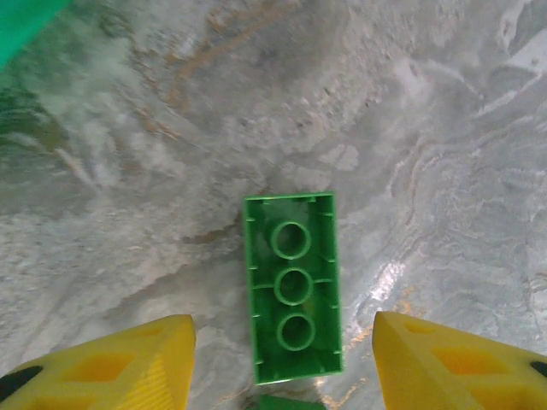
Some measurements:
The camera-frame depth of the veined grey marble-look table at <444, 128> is 14.6 cm.
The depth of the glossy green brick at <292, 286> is 12.4 cm.
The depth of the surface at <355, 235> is 14.1 cm.
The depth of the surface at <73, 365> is 6.5 cm.
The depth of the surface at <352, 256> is 14.0 cm.
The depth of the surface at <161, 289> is 12.9 cm.
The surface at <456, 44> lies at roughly 14.7 cm from the camera.
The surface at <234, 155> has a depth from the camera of 13.3 cm.
